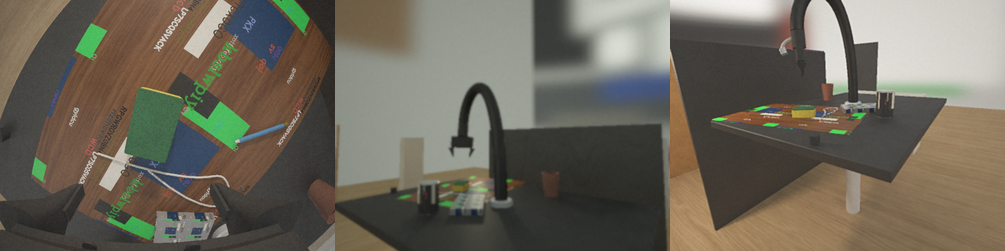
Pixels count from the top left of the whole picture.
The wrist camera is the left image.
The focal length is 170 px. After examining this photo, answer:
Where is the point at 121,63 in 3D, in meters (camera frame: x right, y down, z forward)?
(-0.067, -0.093, 0.236)

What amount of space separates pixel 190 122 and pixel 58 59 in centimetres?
23.8

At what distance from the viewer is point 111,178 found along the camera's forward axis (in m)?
0.28

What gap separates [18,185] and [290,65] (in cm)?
64.6

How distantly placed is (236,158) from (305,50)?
10.08 inches

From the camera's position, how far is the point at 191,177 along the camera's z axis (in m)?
0.28

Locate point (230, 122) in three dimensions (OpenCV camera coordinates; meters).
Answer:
(0.103, -0.006, 0.265)

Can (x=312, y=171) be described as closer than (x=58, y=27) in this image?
No

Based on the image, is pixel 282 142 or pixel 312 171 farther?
pixel 312 171

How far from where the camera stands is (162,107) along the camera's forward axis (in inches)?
8.45

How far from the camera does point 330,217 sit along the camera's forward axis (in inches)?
9.43

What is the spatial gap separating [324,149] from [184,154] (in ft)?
1.17

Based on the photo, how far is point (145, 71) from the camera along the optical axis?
0.24 metres

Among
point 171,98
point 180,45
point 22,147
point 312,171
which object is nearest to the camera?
point 171,98

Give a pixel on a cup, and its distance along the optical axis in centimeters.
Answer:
[327,200], 24.3 centimeters

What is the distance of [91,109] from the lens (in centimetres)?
25.1

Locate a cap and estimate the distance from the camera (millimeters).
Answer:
(2, 134), 230 millimeters

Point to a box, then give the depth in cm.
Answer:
[182,226], 29.2 cm

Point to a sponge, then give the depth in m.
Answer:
[153, 124], 0.220 m

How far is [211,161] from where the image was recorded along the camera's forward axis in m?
0.28

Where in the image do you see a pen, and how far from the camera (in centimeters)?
(261, 133), 26.4 centimeters

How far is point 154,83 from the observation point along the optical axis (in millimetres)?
246
